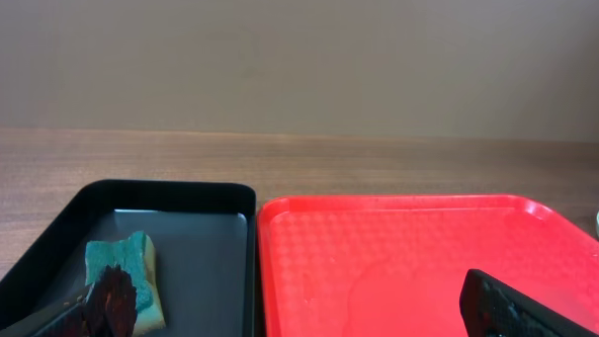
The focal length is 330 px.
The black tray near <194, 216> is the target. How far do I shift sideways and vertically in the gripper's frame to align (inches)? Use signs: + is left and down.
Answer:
[4.7, 5.6]
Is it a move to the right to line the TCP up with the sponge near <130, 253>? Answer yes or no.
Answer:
no
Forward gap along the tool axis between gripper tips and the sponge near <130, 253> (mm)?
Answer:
151
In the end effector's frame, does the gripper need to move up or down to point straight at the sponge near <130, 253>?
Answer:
down
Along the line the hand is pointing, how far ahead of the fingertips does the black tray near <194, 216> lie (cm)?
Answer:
24.8
